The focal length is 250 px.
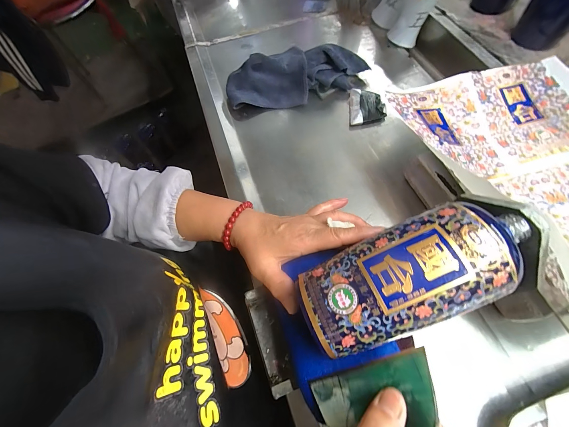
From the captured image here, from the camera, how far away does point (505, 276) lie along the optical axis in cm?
17.5

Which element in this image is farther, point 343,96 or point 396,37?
point 396,37

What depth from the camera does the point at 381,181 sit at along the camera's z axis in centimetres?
38.5

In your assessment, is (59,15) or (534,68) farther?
(59,15)

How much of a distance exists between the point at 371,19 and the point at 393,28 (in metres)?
0.062

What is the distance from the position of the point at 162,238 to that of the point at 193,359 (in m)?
0.144

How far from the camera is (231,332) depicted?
0.318 metres

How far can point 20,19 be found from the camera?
101.0 cm

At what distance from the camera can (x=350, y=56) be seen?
46.0 centimetres

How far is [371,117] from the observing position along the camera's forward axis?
0.426m

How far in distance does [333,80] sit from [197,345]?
445mm

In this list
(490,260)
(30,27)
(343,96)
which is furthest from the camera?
(30,27)

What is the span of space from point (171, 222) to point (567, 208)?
1.524ft

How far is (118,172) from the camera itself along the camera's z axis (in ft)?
1.001

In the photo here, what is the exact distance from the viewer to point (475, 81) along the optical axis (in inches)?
13.76

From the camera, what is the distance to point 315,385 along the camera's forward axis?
21.7cm

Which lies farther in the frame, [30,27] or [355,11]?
[30,27]

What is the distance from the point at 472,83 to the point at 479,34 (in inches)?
8.43

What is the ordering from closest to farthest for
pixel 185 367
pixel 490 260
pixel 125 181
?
pixel 490 260, pixel 185 367, pixel 125 181

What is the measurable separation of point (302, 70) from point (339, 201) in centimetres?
27.0

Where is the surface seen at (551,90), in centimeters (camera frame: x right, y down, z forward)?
(38.6, -17.8, 36.1)

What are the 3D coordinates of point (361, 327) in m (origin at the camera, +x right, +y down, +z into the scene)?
(0.057, 0.085, 0.187)

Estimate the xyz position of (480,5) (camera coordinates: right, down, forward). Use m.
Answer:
(0.387, -0.411, 0.493)
